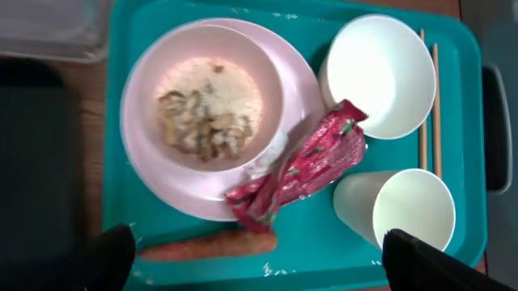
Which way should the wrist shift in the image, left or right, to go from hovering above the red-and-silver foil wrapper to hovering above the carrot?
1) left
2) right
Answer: 1
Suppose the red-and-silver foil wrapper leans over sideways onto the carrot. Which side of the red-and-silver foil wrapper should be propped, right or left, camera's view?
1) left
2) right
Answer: 1
